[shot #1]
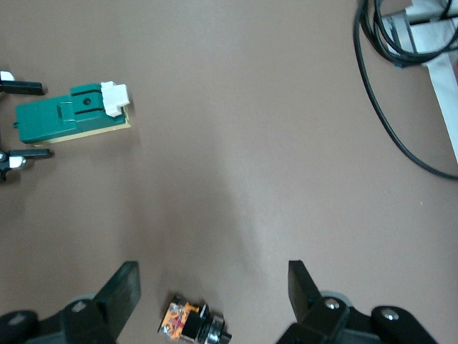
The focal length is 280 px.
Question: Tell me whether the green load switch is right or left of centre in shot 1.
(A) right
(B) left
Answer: (B)

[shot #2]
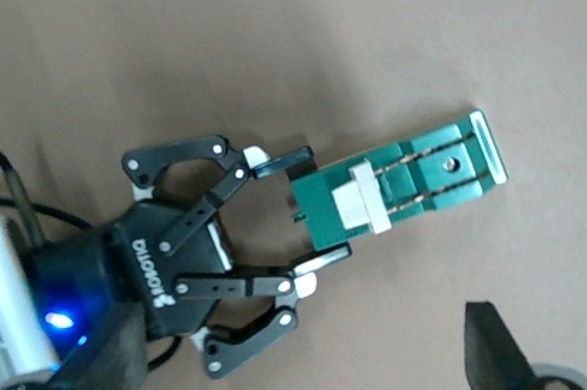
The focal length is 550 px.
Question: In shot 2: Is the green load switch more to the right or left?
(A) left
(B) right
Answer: (B)

